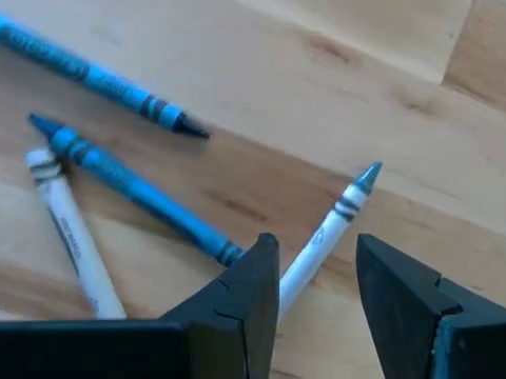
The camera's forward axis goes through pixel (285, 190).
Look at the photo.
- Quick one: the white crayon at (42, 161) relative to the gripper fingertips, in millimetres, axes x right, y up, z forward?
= [-93, 28, 3]
